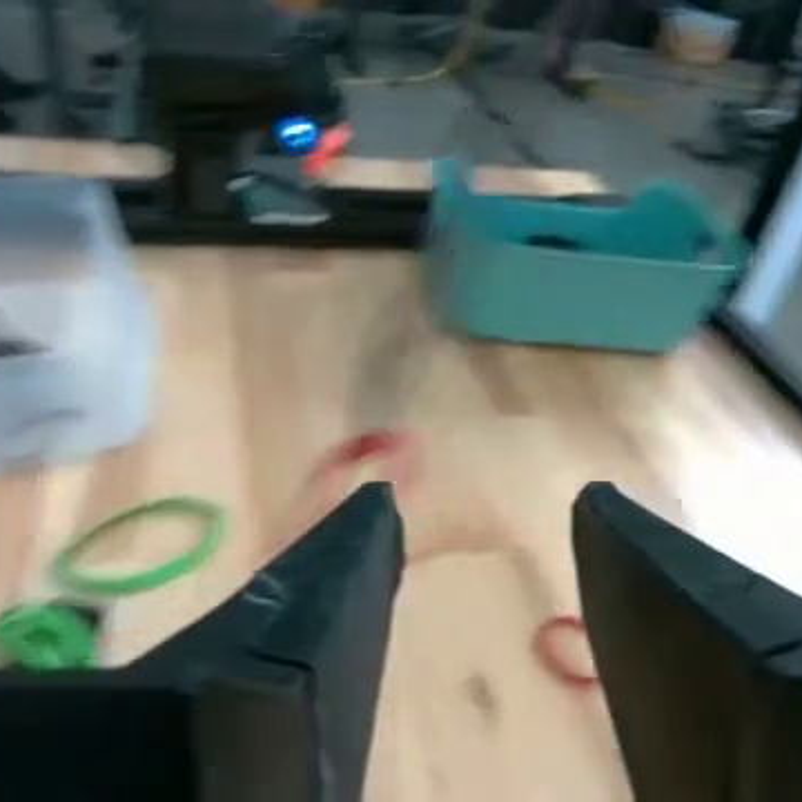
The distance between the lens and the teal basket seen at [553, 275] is 17.6 in.
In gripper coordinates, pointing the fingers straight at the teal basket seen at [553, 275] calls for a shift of 2.6 in right and 1.3 in down.
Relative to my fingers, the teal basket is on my right.
